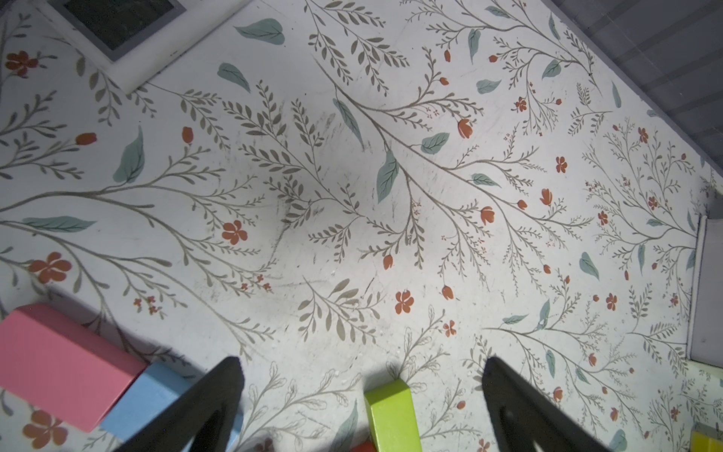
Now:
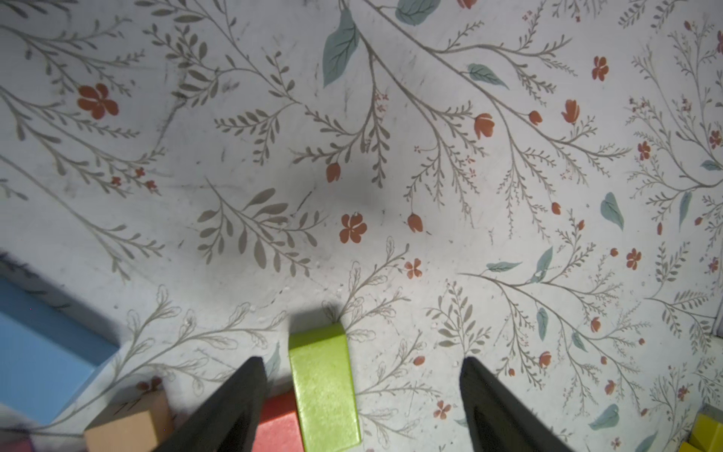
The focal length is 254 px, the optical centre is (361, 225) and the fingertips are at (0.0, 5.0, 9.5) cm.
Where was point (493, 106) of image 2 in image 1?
[492, 200]
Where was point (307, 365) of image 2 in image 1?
[383, 416]
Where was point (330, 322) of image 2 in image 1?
[392, 379]
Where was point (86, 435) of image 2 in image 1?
out of view
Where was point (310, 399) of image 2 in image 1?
[387, 446]
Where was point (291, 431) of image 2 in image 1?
out of view
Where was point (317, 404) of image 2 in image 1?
[393, 449]
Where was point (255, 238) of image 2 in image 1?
[337, 318]
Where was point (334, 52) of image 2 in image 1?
[383, 179]
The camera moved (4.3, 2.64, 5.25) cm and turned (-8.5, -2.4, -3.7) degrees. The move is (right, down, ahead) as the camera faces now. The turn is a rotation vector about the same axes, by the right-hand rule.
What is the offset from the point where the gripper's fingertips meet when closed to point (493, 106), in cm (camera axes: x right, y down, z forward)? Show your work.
Same point in image 1: (492, 200)
Lens distortion: small
With the camera's turn undone = (492, 200) rotated by (8.5, 2.4, 3.7) degrees = (512, 169)
Disparity in y = 169 - 106 = 63 px
Pixels from centre = 169 - 225 = -56 px
Depth = (focal length * move down - pixels from centre * move ahead) / disparity = (254 * 2.64 - (-56) * 5.25) / 63 = (670.56 - (-294)) / 63 = 964.56 / 63 = 15.3 cm
Right of the camera ≈ 8.0 cm
Down from the camera ≈ -6.8 cm
Offset = (right, down, depth) - fingertips = (8.0, -6.8, 15.3) - (0.0, 5.0, 9.5) = (8.0, -11.8, 5.8) cm
Between the fingers? no
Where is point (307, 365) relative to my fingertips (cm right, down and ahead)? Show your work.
Same point in image 1: (383, 416)
Lens distortion: small
With the camera's turn undone = (383, 416) rotated by (8.5, 2.4, 3.7) degrees = (381, 364)
Disparity in x = 381 - 307 = 74 px
Pixels from centre = 381 - 361 = 20 px
Depth = (focal length * move right - pixels from centre * move ahead) / disparity = (254 * 4.3 - 20 * 5.25) / 74 = (1092.2 - 105) / 74 = 987.2 / 74 = 13.3 cm
Right of the camera ≈ -2.8 cm
Down from the camera ≈ 6.9 cm
Offset = (right, down, depth) - fingertips = (-2.8, 6.9, 13.3) - (0.0, 5.0, 9.5) = (-2.8, 1.9, 3.8) cm
Between the fingers? no
